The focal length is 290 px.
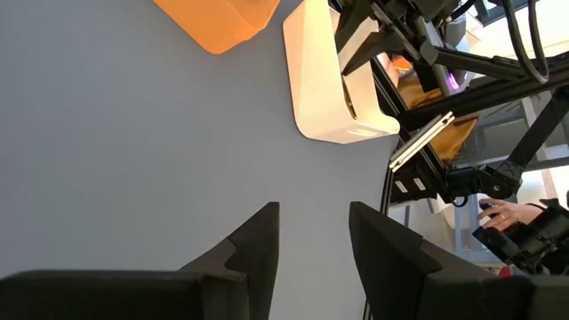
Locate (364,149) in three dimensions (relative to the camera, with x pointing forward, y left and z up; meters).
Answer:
(0.491, -0.131, 0.023)

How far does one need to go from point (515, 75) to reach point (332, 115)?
351 millimetres

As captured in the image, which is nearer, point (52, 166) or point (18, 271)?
point (18, 271)

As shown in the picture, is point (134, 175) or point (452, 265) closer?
point (452, 265)

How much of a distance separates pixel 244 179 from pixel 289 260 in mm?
104

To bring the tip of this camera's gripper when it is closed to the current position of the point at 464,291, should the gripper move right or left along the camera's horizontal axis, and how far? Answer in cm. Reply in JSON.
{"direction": "right", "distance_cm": 1.9}

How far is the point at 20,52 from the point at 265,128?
8.34 inches

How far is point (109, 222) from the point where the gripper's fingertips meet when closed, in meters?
0.17

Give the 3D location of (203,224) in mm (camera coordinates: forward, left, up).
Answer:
(252, 74, -54)

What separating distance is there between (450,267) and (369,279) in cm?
3.1

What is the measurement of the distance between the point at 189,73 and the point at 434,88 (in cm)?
64.0

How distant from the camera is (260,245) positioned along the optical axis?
0.230 ft

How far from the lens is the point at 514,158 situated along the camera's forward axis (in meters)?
0.63

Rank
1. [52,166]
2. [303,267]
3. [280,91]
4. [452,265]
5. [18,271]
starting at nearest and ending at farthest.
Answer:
1. [452,265]
2. [18,271]
3. [52,166]
4. [303,267]
5. [280,91]

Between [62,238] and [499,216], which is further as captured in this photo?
[499,216]

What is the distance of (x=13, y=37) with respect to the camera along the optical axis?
0.18 meters

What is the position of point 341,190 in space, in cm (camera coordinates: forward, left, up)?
(41.8, -7.9, -4.0)

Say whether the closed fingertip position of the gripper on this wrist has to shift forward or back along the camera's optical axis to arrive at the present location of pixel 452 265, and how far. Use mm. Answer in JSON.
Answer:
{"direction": "back", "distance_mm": 48}

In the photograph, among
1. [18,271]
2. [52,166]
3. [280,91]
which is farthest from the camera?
[280,91]

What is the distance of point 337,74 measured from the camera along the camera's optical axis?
0.32 metres

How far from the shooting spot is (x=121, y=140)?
21.8 centimetres

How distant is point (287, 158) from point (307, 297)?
0.16m

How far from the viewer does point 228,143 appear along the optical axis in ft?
0.95

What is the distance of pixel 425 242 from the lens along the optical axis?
7.3 centimetres

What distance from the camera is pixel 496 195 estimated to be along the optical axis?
64.2cm

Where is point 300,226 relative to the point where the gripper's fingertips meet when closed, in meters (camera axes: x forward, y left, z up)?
(0.230, -0.005, -0.055)

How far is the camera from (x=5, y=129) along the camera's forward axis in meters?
0.17
